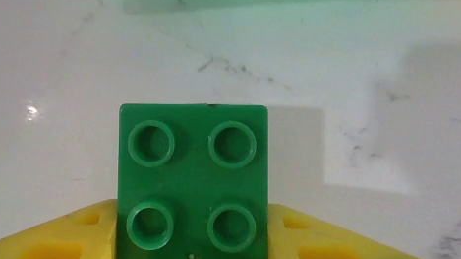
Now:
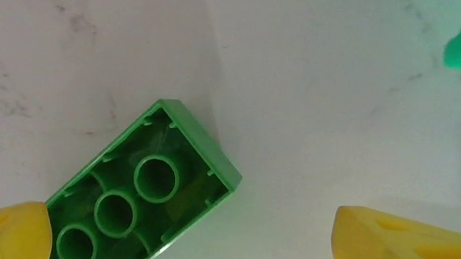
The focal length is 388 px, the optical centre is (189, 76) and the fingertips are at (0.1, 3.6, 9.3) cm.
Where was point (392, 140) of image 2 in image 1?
[81, 75]
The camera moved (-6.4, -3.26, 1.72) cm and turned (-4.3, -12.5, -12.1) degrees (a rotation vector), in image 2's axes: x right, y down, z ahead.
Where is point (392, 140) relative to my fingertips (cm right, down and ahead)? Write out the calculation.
In image 1: (81, 75)
Lens distortion: small
Corrected for the turn = (81, 75) rotated by (4.3, 12.5, 12.1) degrees = (173, 33)
Parallax in x = 173 - 392 = -219 px
Pixels from centre = 173 - 189 = -16 px
Depth = (focal length * move right - pixels from centre * move ahead) / parallax = (388 * (-6.4) - (-16) * 1.72) / (-219) = (-2483.2 - (-27.52)) / (-219) = -2455.68 / (-219) = 11.2 cm
Right of the camera = (x - centre x) * depth / focal length = (392 - 189) * 11.2 / 388 = 5.9 cm
Down from the camera = (y - centre y) * depth / focal length = (140 - 76) * 11.2 / 388 = 1.8 cm
Offset = (right, down, depth) - fingertips = (5.9, 1.8, 11.2) - (0.1, 3.6, 9.3) = (5.8, -1.8, 1.9) cm
If I closed now, would that point be between the fingertips? no
